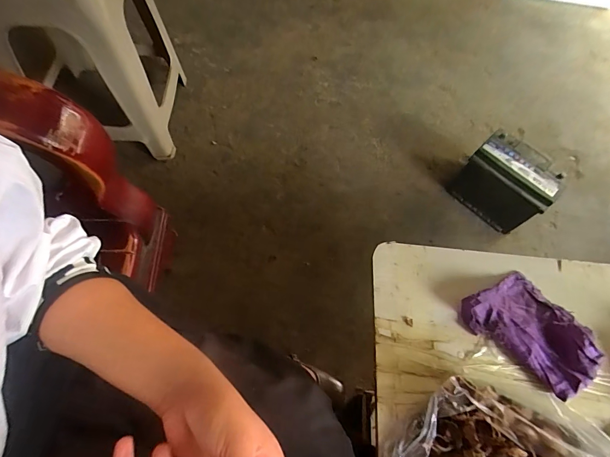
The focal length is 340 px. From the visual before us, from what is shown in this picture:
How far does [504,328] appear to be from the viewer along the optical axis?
1.399 ft

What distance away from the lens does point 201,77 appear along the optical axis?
4.045 feet

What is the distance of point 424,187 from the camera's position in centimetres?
103.4

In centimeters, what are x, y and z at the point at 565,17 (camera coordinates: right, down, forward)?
(96.4, -78.1, 126.1)

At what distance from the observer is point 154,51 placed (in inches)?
43.82

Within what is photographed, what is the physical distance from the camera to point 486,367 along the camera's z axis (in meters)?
0.422

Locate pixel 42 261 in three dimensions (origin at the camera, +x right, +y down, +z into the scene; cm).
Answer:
(-22.4, 2.8, 29.2)

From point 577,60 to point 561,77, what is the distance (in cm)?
11.1

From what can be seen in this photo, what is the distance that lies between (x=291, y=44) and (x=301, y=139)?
449 mm

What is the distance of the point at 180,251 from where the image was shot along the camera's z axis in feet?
2.959

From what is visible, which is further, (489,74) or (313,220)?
(489,74)

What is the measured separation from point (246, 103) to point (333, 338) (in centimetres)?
81.1

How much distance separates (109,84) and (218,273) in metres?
0.553

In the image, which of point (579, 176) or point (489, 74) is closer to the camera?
point (579, 176)

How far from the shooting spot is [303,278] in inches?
35.81

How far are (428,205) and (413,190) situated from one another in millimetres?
64

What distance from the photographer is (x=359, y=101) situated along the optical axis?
116.3 cm

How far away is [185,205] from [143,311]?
28.16 inches

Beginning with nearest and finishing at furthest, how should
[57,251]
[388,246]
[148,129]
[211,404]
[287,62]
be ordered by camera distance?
[211,404] → [57,251] → [388,246] → [148,129] → [287,62]

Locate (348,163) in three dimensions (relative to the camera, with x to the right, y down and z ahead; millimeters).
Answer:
(135, -203, 1069)

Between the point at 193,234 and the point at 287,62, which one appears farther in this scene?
the point at 287,62

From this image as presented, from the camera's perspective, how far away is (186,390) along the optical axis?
10.69 inches

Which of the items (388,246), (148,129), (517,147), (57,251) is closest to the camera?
(57,251)
